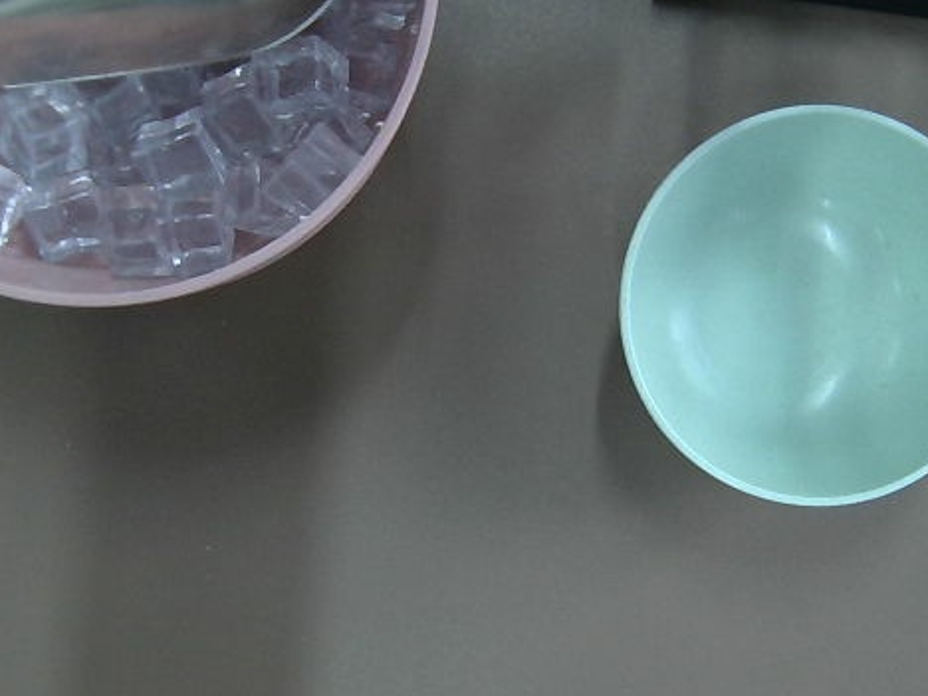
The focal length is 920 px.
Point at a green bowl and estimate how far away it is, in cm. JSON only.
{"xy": [819, 290], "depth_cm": 35.9}
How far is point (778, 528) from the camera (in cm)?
36.7
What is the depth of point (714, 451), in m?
0.320
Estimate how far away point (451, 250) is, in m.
0.360
